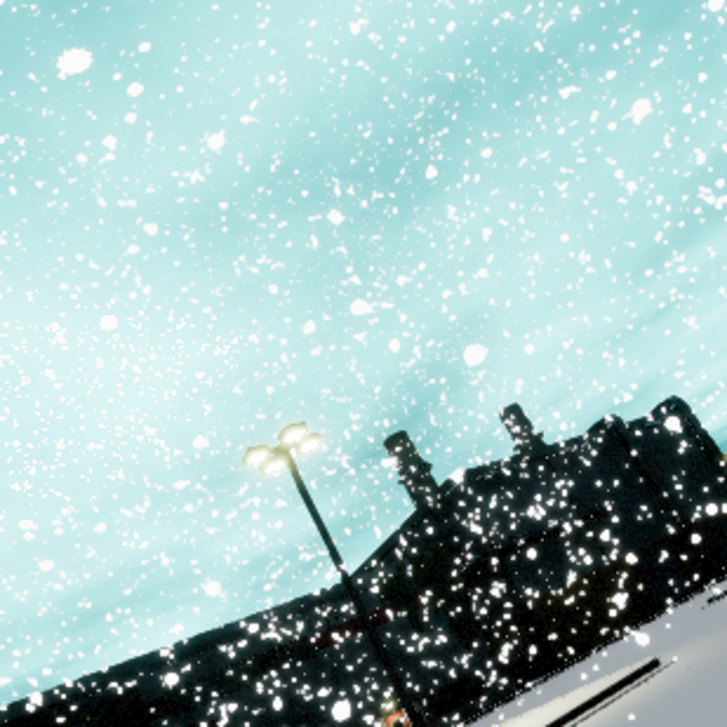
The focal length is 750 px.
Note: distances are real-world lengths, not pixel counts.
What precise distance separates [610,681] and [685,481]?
185ft

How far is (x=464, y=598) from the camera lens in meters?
49.3

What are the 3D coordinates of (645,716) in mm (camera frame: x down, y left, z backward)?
(5604, -4449, -11125)

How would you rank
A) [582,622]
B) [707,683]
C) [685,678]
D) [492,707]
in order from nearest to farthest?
[707,683], [685,678], [492,707], [582,622]

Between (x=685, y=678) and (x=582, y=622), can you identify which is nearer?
(x=685, y=678)

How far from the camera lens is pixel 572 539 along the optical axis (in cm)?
5789

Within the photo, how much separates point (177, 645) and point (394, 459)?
32408mm

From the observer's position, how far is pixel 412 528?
202 ft

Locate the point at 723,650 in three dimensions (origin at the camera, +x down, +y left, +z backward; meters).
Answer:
(5.78, -7.17, -14.19)

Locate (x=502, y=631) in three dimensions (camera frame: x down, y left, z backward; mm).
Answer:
(20702, -10599, -54818)

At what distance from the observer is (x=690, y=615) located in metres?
33.7

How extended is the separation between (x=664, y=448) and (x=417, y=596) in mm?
33462

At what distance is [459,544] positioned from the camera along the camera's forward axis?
57762 millimetres

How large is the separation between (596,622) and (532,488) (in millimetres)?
11451

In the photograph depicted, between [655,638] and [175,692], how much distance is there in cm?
2491

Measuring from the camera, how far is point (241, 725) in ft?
128

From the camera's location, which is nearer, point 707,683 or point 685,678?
point 707,683

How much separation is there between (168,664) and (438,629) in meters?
16.7

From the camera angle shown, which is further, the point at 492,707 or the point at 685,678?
the point at 492,707

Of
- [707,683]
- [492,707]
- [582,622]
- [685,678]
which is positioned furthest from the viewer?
[582,622]

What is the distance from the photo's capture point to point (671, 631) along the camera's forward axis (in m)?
28.9

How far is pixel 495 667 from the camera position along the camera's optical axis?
155ft

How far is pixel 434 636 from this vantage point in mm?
47225
